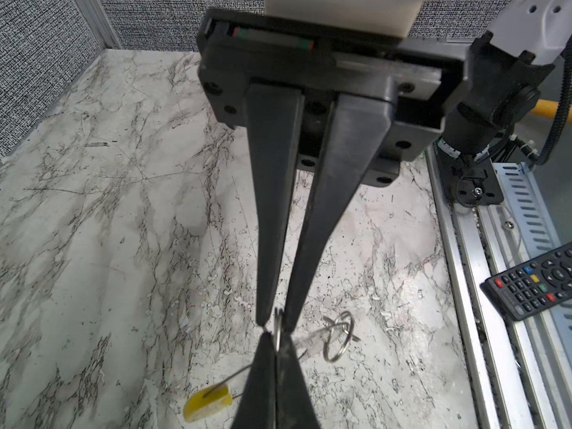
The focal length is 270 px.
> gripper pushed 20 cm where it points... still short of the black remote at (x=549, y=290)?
nope
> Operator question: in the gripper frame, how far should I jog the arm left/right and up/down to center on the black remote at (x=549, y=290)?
right 298 mm; down 127 mm
